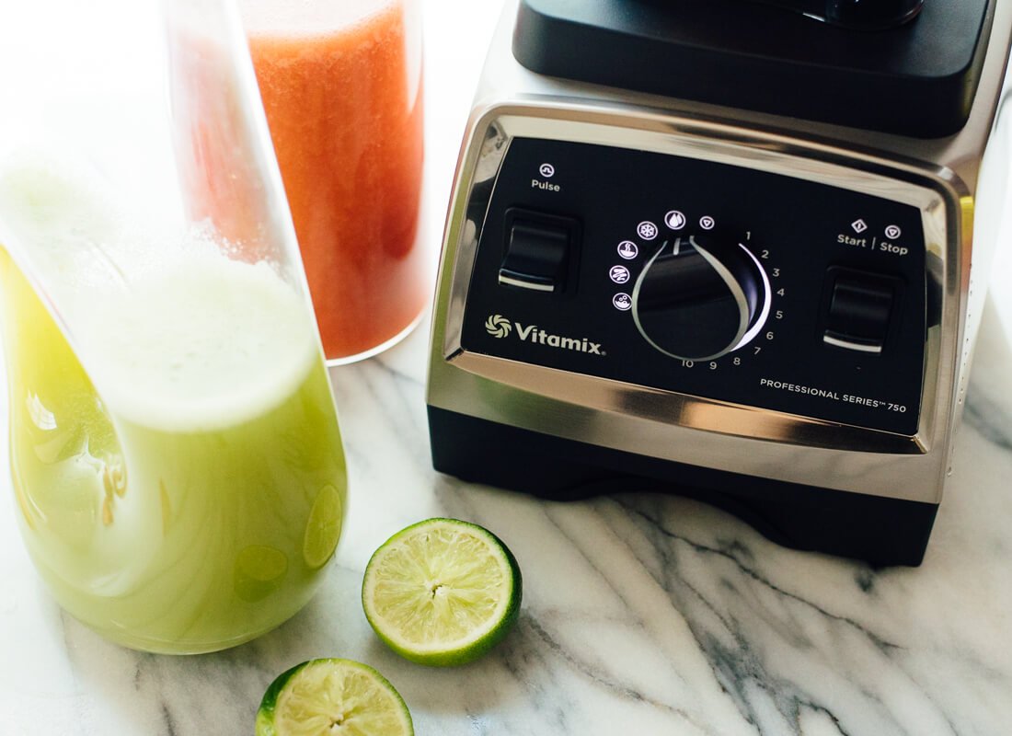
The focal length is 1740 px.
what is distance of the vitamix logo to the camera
Approx. 62.3 cm
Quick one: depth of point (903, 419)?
Approx. 60.5 cm
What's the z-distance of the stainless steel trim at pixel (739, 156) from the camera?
Approx. 56.3 cm
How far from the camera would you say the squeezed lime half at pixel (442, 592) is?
Approx. 62.5 cm
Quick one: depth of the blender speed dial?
Approx. 57.8 cm
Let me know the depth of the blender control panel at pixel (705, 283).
Approx. 57.6 cm
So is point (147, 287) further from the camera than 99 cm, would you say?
No
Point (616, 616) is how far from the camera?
Approx. 64.8 cm
